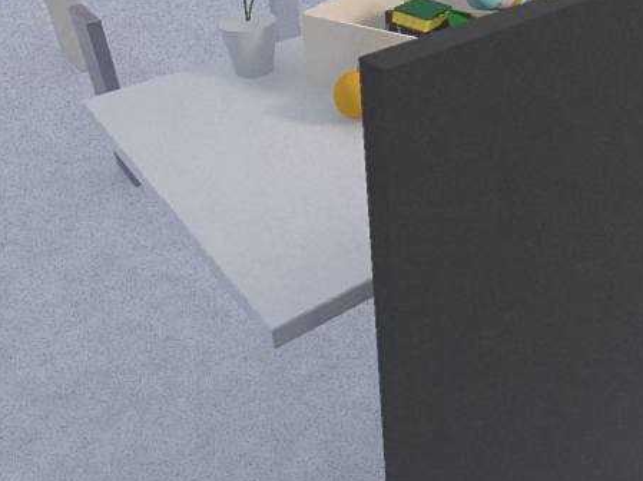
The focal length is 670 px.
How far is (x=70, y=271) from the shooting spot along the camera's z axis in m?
2.14

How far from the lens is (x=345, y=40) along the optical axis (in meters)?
1.03

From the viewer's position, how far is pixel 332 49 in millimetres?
1056

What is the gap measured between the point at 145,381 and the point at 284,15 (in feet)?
4.39

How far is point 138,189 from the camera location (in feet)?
8.11

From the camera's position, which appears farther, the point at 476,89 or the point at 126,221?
the point at 126,221

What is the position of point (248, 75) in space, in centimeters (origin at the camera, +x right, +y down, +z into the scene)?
(-12.7, -28.9, 116.1)

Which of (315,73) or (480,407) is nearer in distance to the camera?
(480,407)

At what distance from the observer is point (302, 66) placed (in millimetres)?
1187

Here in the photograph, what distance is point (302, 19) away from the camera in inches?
41.85

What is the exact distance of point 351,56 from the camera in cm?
103.9

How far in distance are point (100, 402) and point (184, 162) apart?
3.205 ft

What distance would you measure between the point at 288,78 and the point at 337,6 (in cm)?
14.8

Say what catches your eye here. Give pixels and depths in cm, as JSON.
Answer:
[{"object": "sponge", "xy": [420, 13], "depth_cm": 106.5}]

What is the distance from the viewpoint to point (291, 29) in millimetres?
2395

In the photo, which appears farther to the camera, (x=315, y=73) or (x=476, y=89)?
(x=315, y=73)

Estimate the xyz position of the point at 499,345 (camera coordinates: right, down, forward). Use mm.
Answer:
(130, 76, 483)

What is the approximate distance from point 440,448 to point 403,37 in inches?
25.08
